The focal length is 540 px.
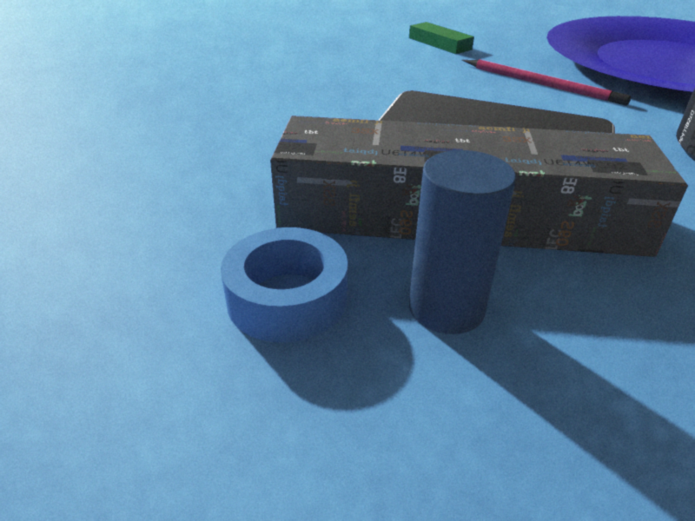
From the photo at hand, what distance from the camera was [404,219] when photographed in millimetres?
254

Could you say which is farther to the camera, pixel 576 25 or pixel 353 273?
pixel 576 25

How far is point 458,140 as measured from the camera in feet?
0.848

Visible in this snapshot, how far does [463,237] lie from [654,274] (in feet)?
0.378

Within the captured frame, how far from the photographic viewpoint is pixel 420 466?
16.7cm

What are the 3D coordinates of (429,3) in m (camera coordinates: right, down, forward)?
(0.096, -0.299, 0.633)

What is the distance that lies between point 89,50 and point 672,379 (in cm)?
50.6

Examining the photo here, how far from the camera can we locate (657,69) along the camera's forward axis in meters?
0.448

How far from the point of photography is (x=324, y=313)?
0.206 metres

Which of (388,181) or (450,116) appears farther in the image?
(450,116)

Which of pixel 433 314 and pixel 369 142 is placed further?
pixel 369 142

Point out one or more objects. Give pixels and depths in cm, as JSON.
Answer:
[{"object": "block", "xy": [441, 37], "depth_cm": 49.1}, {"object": "pen", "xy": [552, 82], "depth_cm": 41.9}]

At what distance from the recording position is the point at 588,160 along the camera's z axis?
0.244 meters

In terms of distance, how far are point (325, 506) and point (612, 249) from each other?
6.98 inches

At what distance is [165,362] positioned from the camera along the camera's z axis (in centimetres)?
19.9

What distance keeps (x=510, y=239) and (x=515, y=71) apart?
0.236 m

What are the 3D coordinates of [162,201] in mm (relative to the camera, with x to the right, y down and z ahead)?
(-97, -31, 286)

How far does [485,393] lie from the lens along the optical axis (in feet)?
0.621
